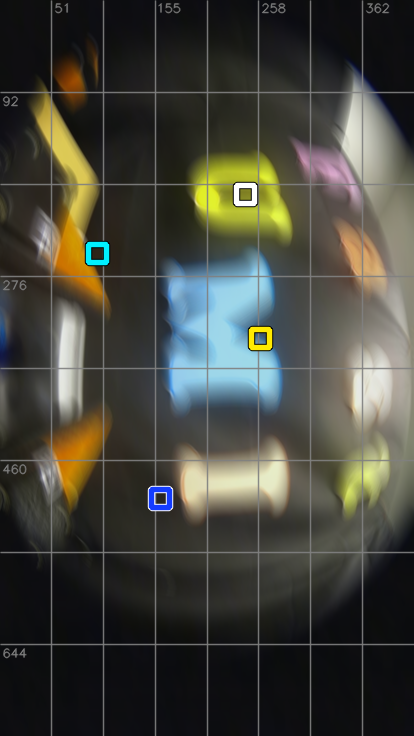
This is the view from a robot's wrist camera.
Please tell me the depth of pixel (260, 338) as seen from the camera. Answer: 18.8 inches
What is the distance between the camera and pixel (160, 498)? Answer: 18.9 inches
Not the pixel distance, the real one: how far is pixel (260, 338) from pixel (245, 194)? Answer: 16.6 inches
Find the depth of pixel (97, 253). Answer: 19.7 inches
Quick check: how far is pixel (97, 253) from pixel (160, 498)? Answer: 28.3 inches
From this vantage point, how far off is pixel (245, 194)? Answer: 18.2 inches
